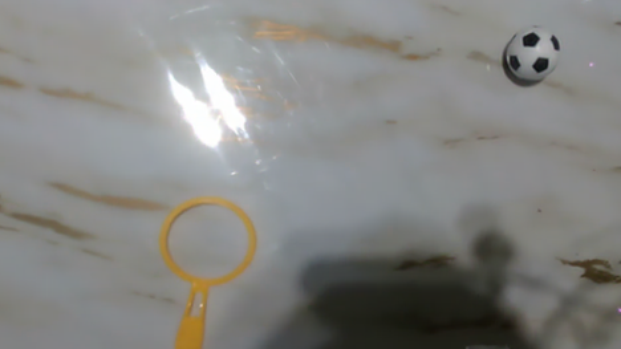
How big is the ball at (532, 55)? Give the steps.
Physical size ≈ 3.5 cm
Endpoints: (513, 37), (550, 73)
Size in pixels = √((550 − 513)² + (73 − 37)²) = 52 px
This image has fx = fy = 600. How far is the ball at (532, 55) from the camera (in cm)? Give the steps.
Depth = focal length × physical size ÷ size in pixels = 600 × 3.5 ÷ 52 = 40.4 cm
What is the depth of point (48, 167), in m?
0.375
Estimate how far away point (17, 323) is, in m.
0.380
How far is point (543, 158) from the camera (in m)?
0.438
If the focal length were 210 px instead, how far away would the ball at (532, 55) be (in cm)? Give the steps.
Depth = focal length × physical size ÷ size in pixels = 210 × 3.5 ÷ 52 = 14.1 cm
